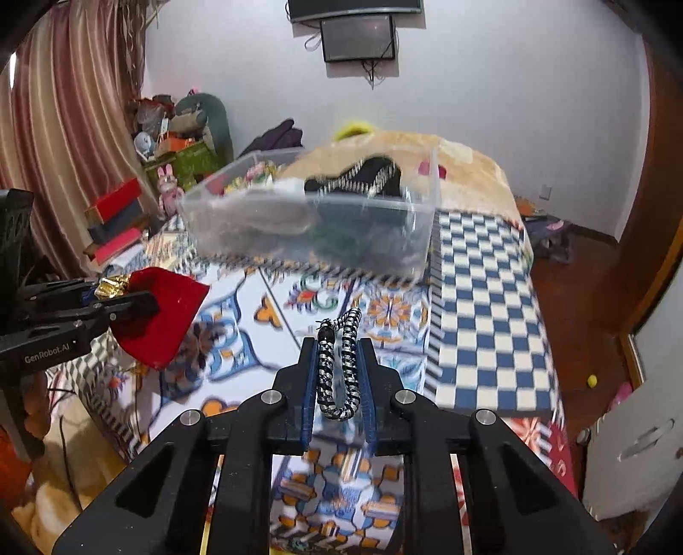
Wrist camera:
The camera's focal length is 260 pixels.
- Looking at this photo, what's the depth of the spot at [477, 146] (inches)?
= 49.3
- Looking at this photo, what's the depth of the spot at [533, 308] (inches)?
= 6.9
- Point to a patterned cover, then give the depth in inches. Not visible? Then just say "n/a".
= [483, 299], 7.5 inches
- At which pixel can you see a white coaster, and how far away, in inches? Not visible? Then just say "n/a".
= n/a
